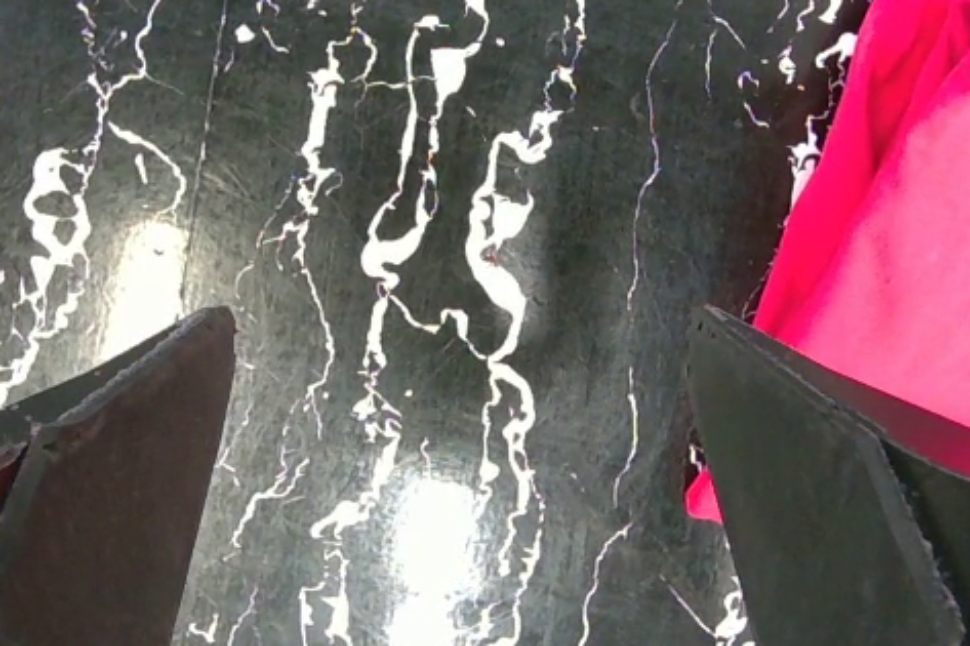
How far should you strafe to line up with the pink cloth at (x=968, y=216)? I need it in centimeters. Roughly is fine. 16cm right to line up with the pink cloth at (x=968, y=216).
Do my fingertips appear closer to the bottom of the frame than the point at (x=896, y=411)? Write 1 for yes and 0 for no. 0.
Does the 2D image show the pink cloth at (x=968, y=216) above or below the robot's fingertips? The pink cloth at (x=968, y=216) appears above the robot's fingertips in the 2D image.
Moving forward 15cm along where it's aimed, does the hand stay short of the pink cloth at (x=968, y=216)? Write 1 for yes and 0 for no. 0
